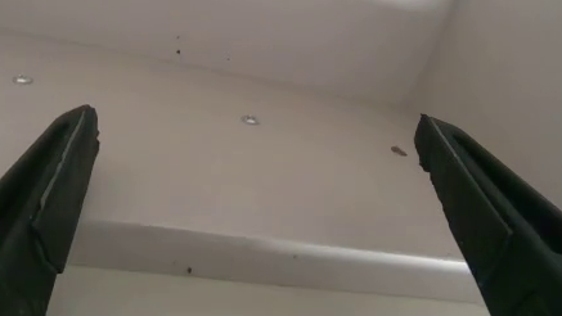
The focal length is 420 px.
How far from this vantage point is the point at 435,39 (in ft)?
0.853

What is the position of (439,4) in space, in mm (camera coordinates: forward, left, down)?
(250, -91, -89)

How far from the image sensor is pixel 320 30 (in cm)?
24.9

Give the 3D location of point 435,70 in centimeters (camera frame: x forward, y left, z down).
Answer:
(25.7, -9.0, -5.2)

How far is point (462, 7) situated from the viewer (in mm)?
241

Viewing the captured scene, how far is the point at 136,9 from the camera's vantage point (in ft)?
0.726

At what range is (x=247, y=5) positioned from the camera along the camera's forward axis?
0.233m

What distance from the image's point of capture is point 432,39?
0.854 feet

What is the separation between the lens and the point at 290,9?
239mm

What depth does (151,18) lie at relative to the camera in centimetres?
22.5

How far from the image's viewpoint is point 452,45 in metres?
0.245

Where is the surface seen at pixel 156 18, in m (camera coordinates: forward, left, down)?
(0.226, 0.071, -0.079)
